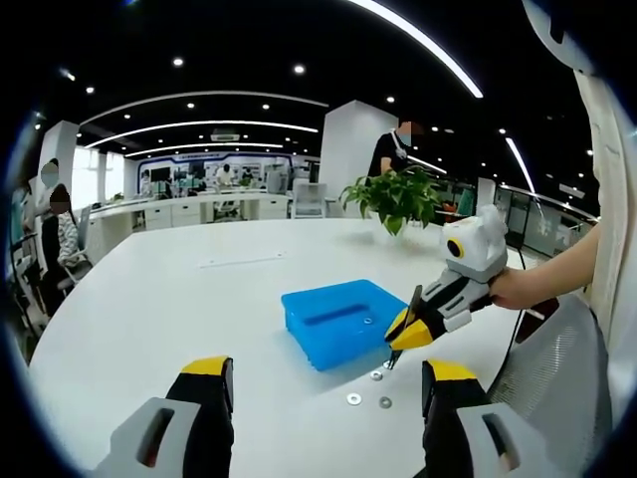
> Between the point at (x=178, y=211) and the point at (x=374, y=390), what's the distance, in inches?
~107.5 in
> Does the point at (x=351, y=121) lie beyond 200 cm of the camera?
yes
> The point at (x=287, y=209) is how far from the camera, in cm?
~286.7 cm
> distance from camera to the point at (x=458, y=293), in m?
~0.220 m
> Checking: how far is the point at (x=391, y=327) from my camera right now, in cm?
~24.7 cm
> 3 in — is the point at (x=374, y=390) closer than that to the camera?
no
